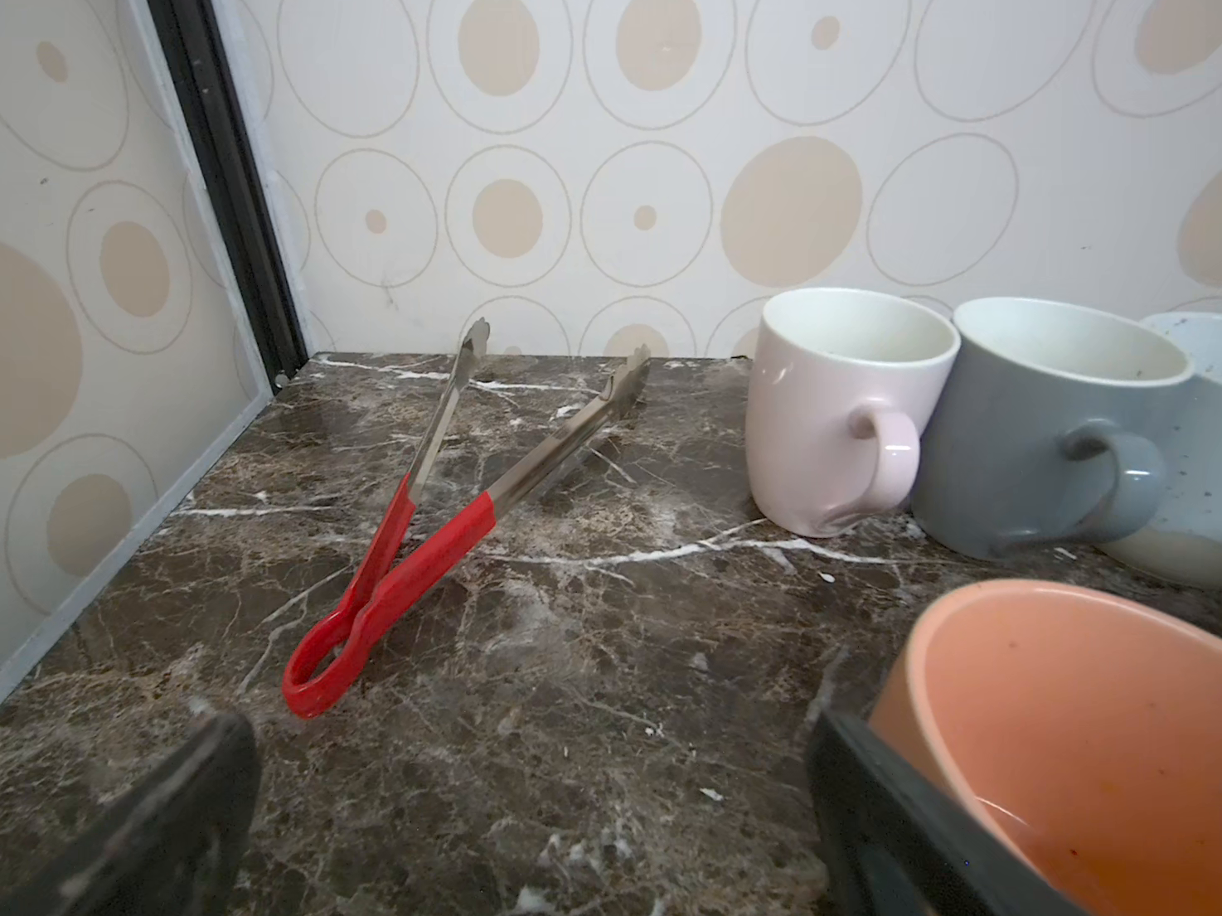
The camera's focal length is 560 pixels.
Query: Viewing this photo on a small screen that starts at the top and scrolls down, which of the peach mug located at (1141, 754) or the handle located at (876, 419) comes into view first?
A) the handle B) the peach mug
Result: A) the handle
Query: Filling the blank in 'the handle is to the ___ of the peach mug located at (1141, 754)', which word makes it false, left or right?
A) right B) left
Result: A) right
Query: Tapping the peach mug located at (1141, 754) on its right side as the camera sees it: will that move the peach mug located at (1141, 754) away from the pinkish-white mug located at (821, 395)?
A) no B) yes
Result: A) no
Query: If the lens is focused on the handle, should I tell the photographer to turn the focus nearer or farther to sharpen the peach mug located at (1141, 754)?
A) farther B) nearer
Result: B) nearer
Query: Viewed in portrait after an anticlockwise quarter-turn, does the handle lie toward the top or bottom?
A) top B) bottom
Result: A) top
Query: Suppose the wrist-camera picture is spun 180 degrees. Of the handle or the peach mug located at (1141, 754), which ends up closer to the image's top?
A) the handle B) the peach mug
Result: B) the peach mug
